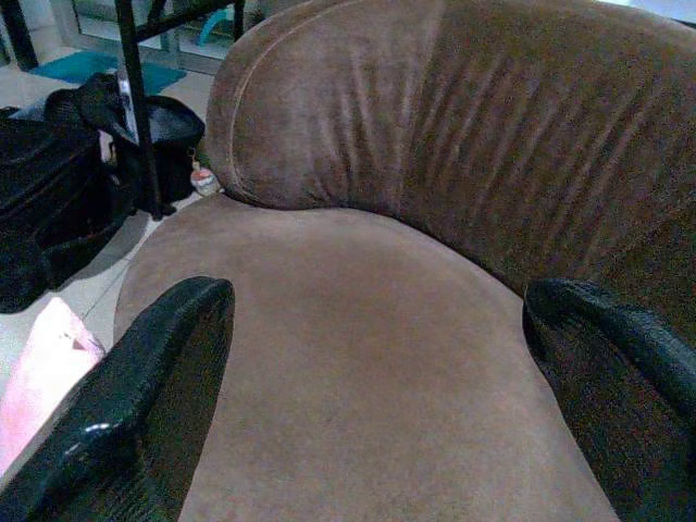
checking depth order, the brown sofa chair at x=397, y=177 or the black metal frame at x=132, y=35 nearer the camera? brown sofa chair
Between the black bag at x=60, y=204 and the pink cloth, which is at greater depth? black bag
